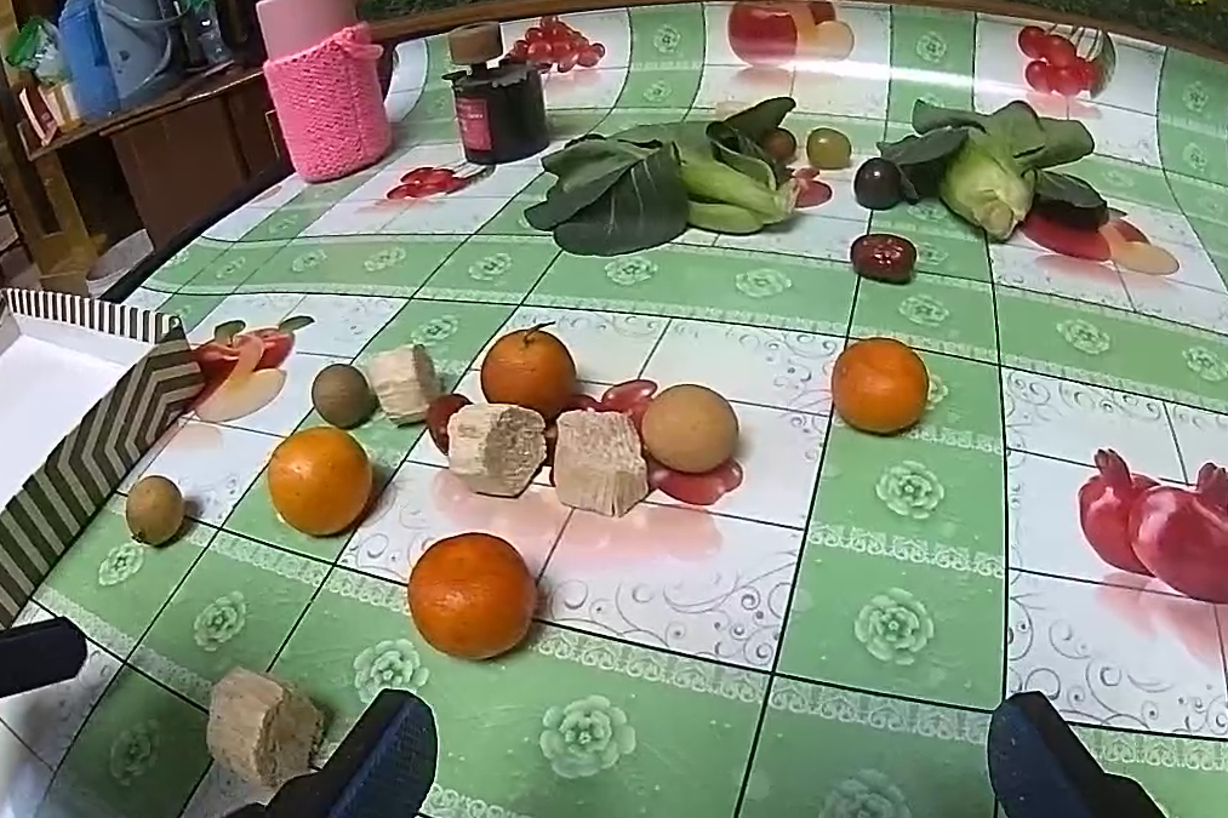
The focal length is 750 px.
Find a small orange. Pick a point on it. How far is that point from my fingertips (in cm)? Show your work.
Where the fingertips would meet: at (718, 696), depth ≈ 12.9 cm
Small orange: at (472, 589), depth ≈ 16.9 cm
Ahead = object depth − fingertip depth = 16.9 − 12.9 = 4.0 cm
Right of the fingertips ≈ -5.8 cm
Down from the fingertips ≈ -1.3 cm
Straight-line distance = √(ahead² + right² + down²) = √(4.0² + (-5.8)² + (-1.3)²) = 7.2 cm
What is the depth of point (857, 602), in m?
0.19
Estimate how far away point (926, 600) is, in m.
0.19
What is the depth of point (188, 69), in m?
1.12
